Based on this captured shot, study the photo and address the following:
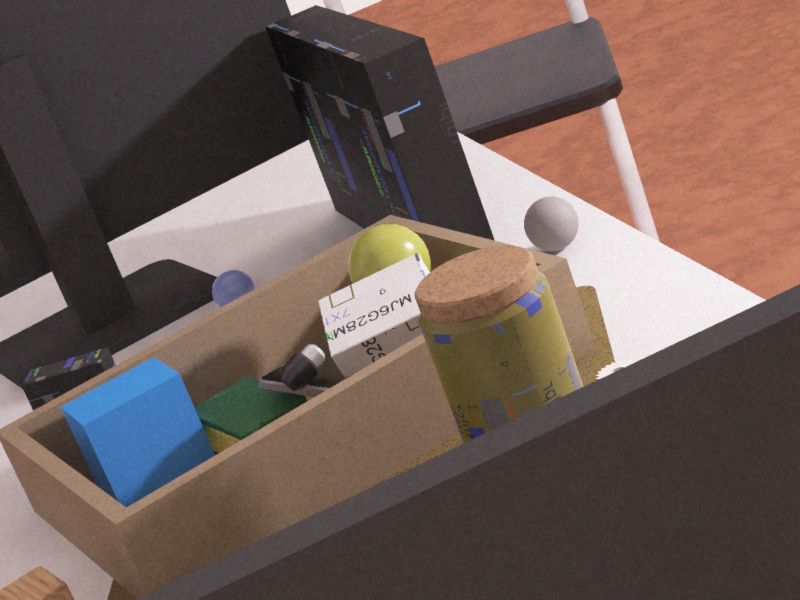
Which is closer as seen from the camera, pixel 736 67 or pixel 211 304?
pixel 211 304

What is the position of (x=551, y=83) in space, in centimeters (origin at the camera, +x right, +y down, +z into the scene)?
(22.8, -32.6, 257.4)

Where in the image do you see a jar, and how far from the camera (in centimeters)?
(494, 337), 106.4 centimeters

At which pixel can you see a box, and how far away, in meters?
(373,315), 1.275 meters

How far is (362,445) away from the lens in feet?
3.892

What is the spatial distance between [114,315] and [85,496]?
20.67 inches

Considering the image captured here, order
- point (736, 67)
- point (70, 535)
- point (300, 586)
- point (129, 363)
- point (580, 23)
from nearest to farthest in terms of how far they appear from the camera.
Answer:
1. point (300, 586)
2. point (70, 535)
3. point (129, 363)
4. point (580, 23)
5. point (736, 67)

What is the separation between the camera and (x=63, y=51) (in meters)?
1.622

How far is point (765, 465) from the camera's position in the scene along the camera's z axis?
64.2 cm

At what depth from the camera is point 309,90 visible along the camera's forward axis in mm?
1647

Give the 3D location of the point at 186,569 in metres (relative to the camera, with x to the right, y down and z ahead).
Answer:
(-0.141, 0.179, 1.133)

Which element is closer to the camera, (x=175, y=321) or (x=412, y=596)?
(x=412, y=596)

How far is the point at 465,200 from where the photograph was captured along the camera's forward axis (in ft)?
4.882

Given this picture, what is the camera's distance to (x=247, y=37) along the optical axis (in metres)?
1.713

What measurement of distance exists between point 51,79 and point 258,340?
0.386 m

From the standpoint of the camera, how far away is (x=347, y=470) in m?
1.183

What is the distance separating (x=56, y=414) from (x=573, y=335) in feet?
1.333

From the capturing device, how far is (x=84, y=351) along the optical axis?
1619 millimetres

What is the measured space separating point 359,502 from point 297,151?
4.733ft
